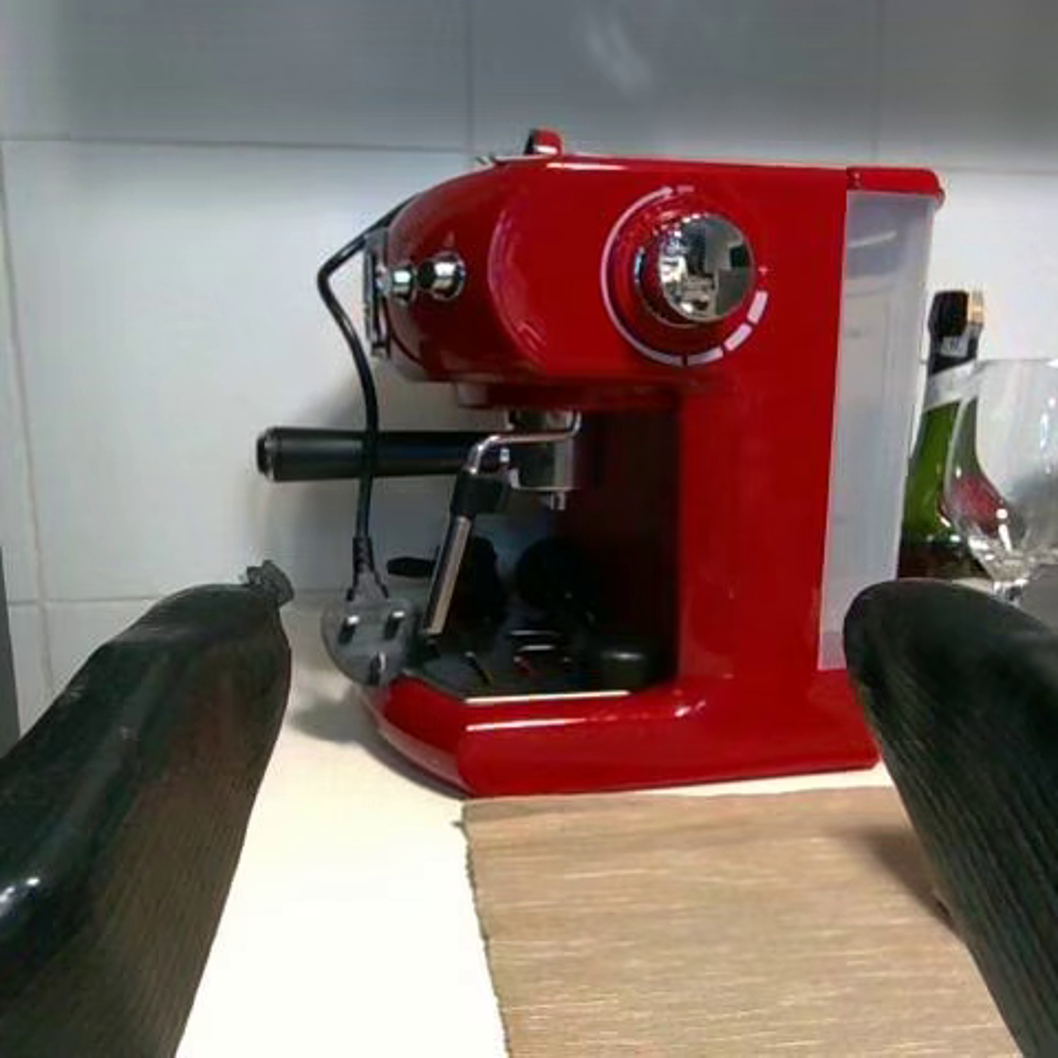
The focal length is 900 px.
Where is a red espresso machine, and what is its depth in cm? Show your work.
Pixel: (649, 441)
Edge pixels: (259, 438), (899, 503)
Size in pixels = √((899 − 259)² + (503 − 438)²) = 643 px
Actual size ≈ 29.2 cm
Depth = focal length × actual size ÷ size in pixels = 900 × 29.2 ÷ 643 = 40.9 cm
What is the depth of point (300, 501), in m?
0.532
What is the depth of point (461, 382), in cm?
37.9
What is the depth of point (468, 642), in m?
0.455
